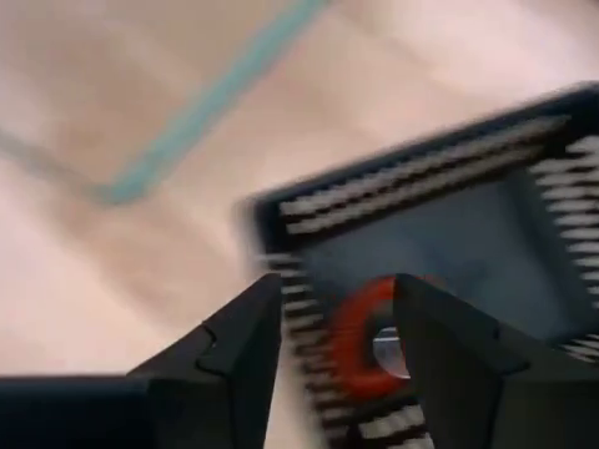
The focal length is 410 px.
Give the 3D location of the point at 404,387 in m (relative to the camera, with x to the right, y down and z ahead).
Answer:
(0.046, 0.072, 0.178)

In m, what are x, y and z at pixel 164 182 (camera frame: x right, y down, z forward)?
(-0.070, -0.022, 0.210)

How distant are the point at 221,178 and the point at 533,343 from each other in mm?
169

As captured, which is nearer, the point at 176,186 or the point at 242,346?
the point at 242,346

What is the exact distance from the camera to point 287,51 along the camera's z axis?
22.2 cm

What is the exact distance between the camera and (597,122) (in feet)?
0.535

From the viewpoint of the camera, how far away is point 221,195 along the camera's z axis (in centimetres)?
20.8

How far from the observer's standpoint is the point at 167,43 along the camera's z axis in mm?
226

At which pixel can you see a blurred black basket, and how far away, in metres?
(506, 237), 0.196 metres

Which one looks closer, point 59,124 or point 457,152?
point 457,152

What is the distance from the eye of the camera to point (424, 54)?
21.9cm

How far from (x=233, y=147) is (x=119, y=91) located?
7.2cm

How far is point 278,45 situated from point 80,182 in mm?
129

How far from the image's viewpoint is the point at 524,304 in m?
0.190

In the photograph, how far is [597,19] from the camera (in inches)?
8.63

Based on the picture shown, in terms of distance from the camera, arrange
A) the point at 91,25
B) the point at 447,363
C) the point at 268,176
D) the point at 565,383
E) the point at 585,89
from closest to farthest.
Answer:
the point at 565,383 < the point at 447,363 < the point at 585,89 < the point at 268,176 < the point at 91,25

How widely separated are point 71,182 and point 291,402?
6.18 inches

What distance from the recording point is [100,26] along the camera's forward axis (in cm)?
22.9
